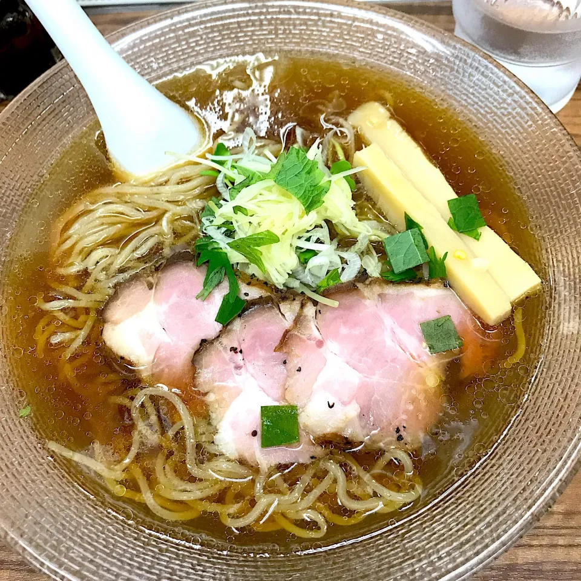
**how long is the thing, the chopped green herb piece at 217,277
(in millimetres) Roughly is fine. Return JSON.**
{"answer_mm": 30}

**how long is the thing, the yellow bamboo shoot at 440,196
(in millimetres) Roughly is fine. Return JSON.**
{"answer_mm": 91}

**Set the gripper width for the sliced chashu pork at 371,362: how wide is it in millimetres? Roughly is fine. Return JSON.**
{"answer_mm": 56}

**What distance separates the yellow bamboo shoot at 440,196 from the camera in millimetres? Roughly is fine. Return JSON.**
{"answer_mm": 270}

